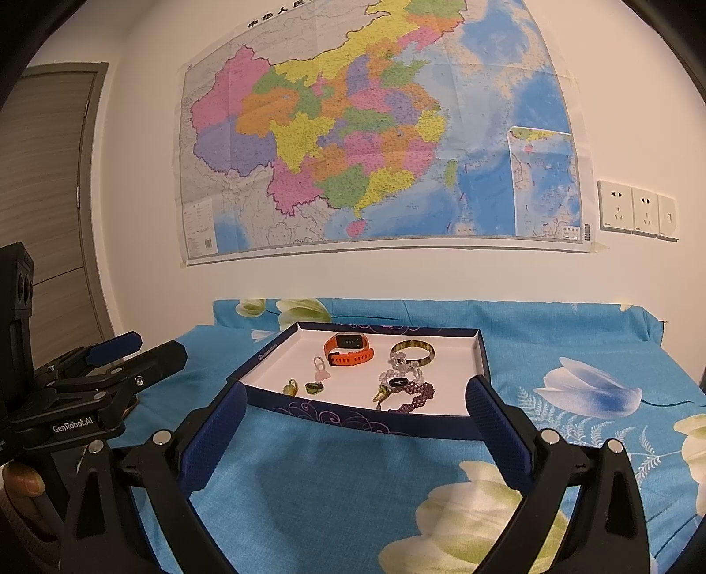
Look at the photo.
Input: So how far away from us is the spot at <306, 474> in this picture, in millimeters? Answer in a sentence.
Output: In camera coordinates, the spot at <306, 474> has a depth of 198 mm.
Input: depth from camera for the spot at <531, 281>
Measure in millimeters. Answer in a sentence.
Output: The camera sees the spot at <531, 281> at a depth of 390 mm.
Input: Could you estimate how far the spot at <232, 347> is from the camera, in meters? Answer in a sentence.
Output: The camera sees the spot at <232, 347> at a depth of 0.448 m.
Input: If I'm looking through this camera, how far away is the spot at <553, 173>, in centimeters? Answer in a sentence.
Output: In this image, the depth of the spot at <553, 173> is roughly 31.9 cm.
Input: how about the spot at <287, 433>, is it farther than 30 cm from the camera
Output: No.
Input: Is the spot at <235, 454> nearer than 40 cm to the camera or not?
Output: Yes.
